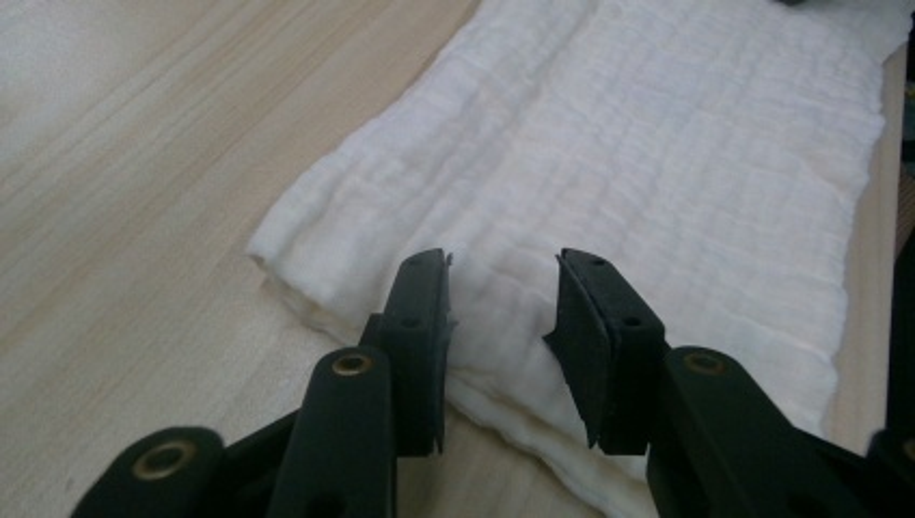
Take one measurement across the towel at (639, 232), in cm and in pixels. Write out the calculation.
Real span ~ 16.4 cm
Endpoints: (314, 165), (842, 274)
Span in the image = sqrt((842 - 314)**2 + (274 - 165)**2) = 539 px
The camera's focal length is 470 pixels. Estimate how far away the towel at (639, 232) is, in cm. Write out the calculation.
Distance = focal length * real span / span in the image = 470 * 16.4 / 539 = 14.3 cm
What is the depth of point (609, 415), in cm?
7.2
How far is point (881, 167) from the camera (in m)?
0.174
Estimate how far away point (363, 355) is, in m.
0.070
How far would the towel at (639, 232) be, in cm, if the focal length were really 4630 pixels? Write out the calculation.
Distance = focal length * real span / span in the image = 4630 * 16.4 / 539 = 140.9 cm
